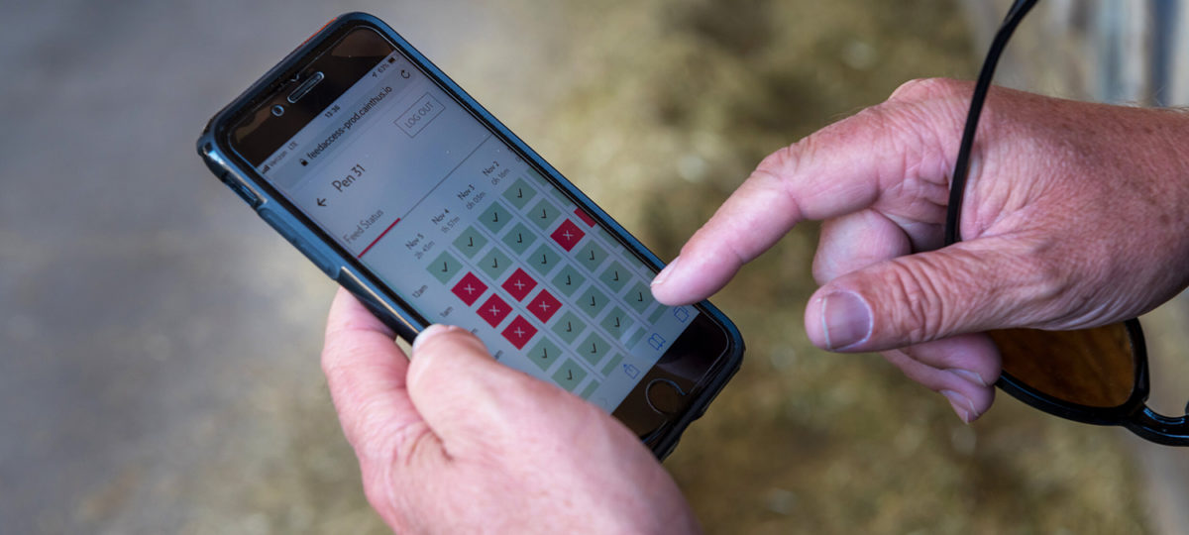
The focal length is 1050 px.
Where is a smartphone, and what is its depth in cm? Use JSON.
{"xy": [460, 227], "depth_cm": 26.1}
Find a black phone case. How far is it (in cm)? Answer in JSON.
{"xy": [374, 284], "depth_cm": 24.3}
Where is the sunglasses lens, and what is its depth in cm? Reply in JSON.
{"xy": [1072, 363], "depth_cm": 27.9}
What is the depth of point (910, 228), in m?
0.29
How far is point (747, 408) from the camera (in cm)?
38.6
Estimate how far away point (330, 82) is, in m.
0.26
